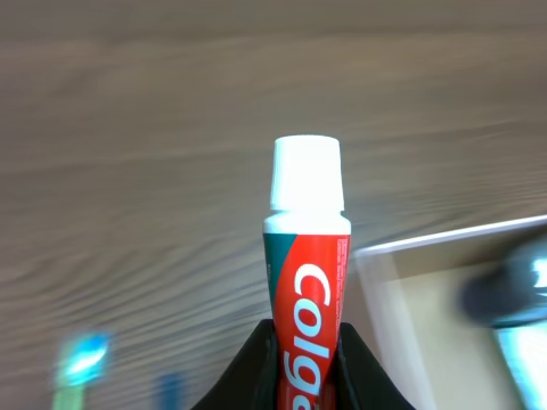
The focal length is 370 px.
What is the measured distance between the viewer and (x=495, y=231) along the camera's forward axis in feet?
0.756

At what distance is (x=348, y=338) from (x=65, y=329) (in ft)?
0.885

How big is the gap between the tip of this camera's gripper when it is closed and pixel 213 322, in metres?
0.207

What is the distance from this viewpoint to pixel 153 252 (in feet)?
1.021

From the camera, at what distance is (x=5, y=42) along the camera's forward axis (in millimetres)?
405

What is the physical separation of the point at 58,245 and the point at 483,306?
0.339 metres

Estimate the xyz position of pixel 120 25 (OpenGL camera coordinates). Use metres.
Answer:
(-0.167, 0.197, -0.421)

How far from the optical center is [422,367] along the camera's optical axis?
0.275 m

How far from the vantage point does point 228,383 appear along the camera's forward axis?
64mm

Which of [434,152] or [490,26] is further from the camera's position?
[490,26]

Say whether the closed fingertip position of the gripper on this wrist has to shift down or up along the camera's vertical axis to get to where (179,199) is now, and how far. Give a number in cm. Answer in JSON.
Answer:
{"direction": "up", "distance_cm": 3.8}

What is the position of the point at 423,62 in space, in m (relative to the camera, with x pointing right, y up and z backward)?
(0.179, 0.171, -0.426)

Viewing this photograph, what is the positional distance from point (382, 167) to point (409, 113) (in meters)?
0.082

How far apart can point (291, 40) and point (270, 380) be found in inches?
16.59

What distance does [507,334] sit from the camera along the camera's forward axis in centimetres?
27.3

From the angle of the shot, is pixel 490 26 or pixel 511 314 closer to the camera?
pixel 511 314

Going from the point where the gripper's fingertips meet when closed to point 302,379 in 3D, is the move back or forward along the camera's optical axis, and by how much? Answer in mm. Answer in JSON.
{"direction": "back", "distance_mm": 17}

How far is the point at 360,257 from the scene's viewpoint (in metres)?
0.313

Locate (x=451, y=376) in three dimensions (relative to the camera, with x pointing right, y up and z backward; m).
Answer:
(0.138, -0.133, -0.272)

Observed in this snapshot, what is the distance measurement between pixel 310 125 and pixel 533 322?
26.0 cm

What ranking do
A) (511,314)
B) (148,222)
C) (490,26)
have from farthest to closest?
1. (490,26)
2. (148,222)
3. (511,314)

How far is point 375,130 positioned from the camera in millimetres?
377

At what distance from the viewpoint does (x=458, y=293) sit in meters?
0.301

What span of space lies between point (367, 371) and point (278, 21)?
447 mm

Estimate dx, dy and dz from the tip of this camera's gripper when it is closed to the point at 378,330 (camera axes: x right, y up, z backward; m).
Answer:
(0.076, -0.066, -0.193)

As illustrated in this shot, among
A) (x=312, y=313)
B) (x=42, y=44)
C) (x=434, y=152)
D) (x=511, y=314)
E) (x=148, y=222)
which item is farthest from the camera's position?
(x=42, y=44)

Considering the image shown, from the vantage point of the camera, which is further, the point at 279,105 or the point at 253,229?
the point at 279,105
